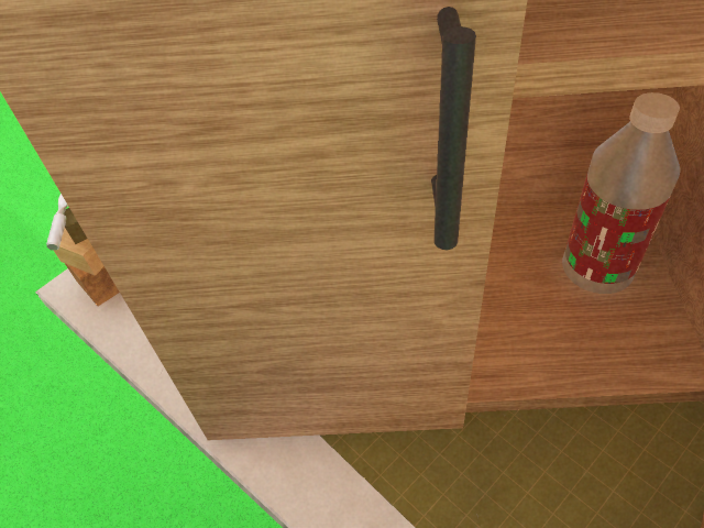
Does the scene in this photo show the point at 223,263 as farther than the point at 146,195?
Yes

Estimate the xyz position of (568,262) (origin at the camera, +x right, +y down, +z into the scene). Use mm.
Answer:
(198, -2, 572)

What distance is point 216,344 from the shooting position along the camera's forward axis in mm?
406

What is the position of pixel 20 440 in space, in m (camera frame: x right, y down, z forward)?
(-0.710, 0.378, 1.339)

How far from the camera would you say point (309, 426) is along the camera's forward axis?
500mm

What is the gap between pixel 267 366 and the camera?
42.8cm

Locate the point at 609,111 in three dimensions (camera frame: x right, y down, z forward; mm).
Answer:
(231, -137, 561)

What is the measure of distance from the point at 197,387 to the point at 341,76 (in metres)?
0.277

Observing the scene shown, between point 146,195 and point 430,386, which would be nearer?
point 146,195

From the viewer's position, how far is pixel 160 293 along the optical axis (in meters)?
0.362

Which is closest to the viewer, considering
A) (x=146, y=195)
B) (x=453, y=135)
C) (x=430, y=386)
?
(x=453, y=135)

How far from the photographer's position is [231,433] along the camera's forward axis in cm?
50.9

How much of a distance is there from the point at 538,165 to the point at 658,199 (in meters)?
0.150

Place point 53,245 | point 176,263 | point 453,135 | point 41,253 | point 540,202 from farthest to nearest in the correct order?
point 41,253
point 540,202
point 53,245
point 176,263
point 453,135

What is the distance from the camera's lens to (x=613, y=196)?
0.481 meters

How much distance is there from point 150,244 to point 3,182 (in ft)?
6.027

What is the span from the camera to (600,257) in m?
0.532

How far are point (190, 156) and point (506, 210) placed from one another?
16.66 inches

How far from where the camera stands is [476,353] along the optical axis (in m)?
0.535

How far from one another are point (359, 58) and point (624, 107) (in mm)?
396

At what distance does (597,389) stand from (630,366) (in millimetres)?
37

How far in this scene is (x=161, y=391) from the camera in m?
0.555

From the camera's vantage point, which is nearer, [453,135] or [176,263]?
[453,135]
